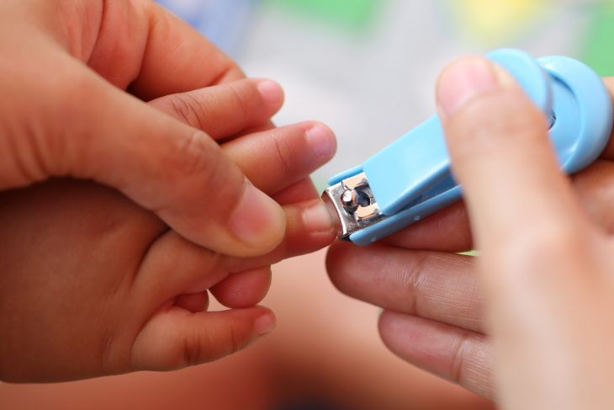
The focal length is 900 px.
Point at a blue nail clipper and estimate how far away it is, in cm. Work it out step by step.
Position in the image: (428, 160)
Edges: (332, 213), (602, 84)
Apparent size = sqrt((602 - 332)**2 + (213 - 84)**2) = 299 px
True size ~ 6.7 cm
Distance from the camera = focal length * true size / apparent size = 900 * 6.7 / 299 = 20.2 cm
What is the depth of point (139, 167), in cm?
17.6
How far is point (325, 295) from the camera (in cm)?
28.4
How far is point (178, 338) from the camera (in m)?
0.207
